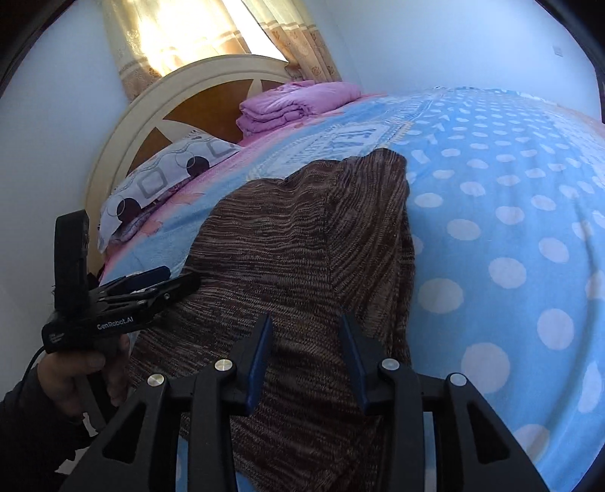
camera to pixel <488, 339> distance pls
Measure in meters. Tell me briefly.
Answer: From where the picture was taken, pixel <488, 339> is about 0.089m away.
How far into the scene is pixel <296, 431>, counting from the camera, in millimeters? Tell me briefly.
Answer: From the lens, pixel <296, 431> is about 80mm away.
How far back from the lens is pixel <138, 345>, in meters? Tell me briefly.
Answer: Measured from the camera, pixel <138, 345> is 0.145m away.
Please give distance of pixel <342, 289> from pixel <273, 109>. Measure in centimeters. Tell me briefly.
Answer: Measured point to point, pixel <342, 289> and pixel <273, 109> are 104.9cm apart.
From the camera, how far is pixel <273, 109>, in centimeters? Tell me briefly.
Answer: The depth of pixel <273, 109> is 88.7cm.
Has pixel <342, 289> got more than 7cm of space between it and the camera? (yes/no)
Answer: Yes
